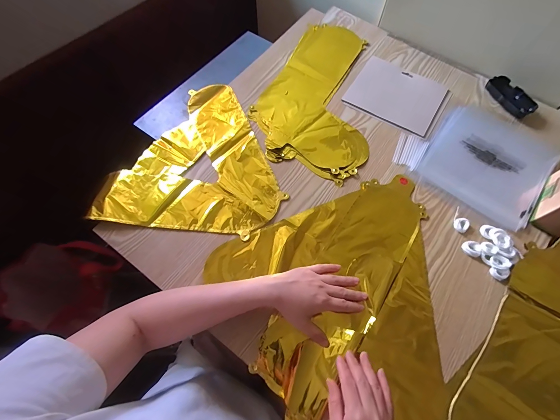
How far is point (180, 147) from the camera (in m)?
0.546
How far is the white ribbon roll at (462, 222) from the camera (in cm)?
49.9
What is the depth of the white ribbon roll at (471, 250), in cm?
47.8
